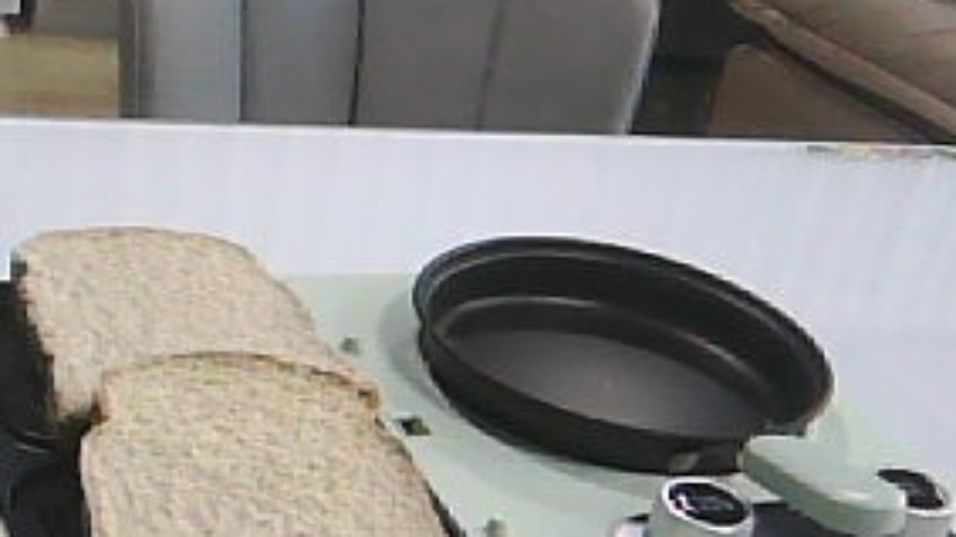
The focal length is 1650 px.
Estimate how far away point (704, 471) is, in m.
0.585
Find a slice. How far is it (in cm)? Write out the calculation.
Position in the image: (268, 535)
Edges: (92, 533), (436, 513)
Size in the image = sqrt((436 - 92)^2 + (533 - 513)^2) = 345 px
Real size: about 10.2 cm
Depth = focal length * real size / size in the image = 1650 * 10.2 / 345 = 48.8 cm
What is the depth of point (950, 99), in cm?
178.4
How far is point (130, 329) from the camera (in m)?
0.571
